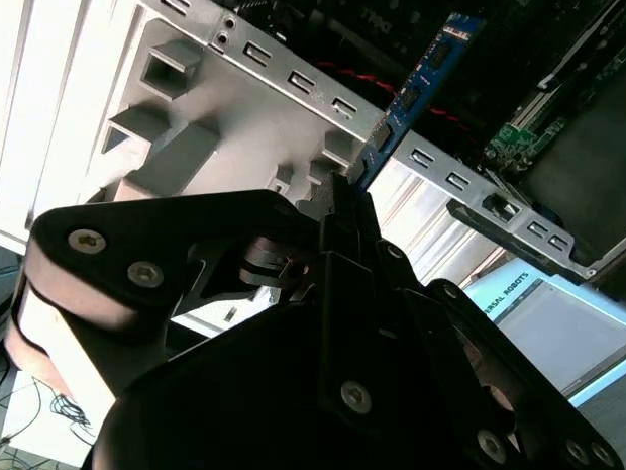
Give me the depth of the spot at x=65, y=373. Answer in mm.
77
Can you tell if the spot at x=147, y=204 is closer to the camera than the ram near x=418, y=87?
yes
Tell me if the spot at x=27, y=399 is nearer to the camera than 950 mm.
no
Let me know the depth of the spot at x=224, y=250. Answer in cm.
10.1
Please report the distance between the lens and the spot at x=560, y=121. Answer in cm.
32.7
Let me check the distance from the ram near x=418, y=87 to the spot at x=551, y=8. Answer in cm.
20.7
